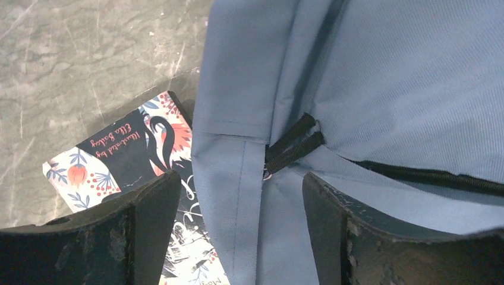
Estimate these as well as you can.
the black strap near (x=280, y=157) lateral position vs fingertips	Right 1.1 inches
the black zip near (x=425, y=176) lateral position vs fingertips	Right 5.0 inches
the bag near (x=384, y=66) lateral position vs fingertips	Right 3.3 inches
the bag near (x=384, y=66) distance along gripper axis	1.9 inches
forward reach from the fingertips to the black zip near (x=425, y=176)	0.6 inches
